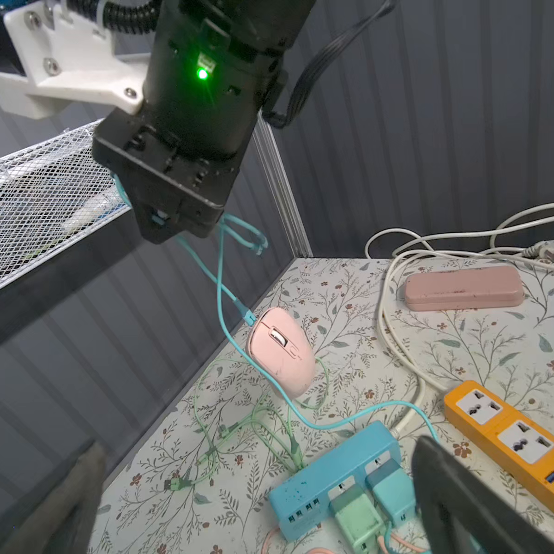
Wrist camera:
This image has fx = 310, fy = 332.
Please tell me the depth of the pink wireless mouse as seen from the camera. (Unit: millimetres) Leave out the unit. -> 304
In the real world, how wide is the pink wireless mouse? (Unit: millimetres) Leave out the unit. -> 54
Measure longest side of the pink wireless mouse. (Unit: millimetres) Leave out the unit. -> 77
